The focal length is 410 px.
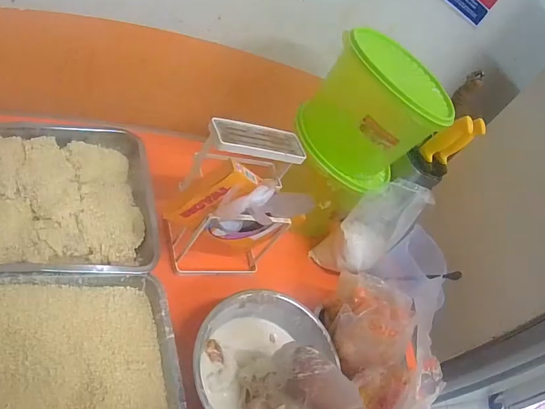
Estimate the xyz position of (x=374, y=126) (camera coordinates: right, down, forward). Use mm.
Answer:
(158, -118, 592)

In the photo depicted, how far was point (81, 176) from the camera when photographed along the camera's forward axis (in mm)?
590

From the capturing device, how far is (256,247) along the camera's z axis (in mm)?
696

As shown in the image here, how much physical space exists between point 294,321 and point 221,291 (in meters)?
0.134

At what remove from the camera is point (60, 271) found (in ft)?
1.540

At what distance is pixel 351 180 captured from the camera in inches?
26.78

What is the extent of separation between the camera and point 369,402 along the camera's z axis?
1.742 ft

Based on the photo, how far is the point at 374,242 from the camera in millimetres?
740

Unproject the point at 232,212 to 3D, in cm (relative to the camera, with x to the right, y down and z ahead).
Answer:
(-5.2, 1.0, 52.3)

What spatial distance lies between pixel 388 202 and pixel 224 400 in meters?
0.419

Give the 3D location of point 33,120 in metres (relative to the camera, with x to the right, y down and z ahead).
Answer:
(-0.384, -0.154, 0.580)

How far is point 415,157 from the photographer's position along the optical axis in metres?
0.743

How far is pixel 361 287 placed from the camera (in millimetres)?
630

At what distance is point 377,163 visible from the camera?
68.2cm
